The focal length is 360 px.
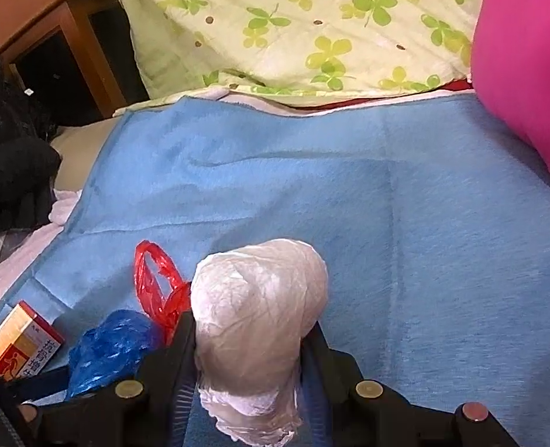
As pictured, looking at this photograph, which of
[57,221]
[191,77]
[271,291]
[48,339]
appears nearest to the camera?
[271,291]

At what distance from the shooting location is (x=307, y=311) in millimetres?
105

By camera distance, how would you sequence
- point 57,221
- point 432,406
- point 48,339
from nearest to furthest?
point 432,406, point 48,339, point 57,221

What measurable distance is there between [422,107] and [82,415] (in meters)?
0.585

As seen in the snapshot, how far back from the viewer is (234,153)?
0.551 meters

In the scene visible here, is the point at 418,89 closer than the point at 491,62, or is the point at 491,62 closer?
the point at 491,62

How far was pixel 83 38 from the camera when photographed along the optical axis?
0.770 meters

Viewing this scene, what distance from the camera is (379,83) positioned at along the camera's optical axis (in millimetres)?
659

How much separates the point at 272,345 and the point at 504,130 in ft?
1.540

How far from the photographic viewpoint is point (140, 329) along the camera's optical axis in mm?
227

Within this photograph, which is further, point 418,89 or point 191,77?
point 191,77

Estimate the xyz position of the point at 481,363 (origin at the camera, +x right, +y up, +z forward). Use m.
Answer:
(0.136, -0.089, 0.193)

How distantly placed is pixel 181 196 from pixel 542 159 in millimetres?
481

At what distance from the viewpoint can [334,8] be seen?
708 mm

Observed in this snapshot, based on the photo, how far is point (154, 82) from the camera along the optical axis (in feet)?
3.242

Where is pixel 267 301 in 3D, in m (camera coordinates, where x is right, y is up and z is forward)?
(-0.002, -0.022, 0.102)

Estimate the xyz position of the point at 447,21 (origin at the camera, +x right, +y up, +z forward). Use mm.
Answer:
(378, 429, 618)

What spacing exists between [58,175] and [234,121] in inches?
17.21

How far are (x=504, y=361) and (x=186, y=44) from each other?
99.0cm

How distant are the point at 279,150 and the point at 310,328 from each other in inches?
17.73

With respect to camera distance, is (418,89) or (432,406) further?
(418,89)

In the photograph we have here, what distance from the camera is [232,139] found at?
22.42 inches

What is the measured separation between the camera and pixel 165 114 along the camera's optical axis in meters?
0.604
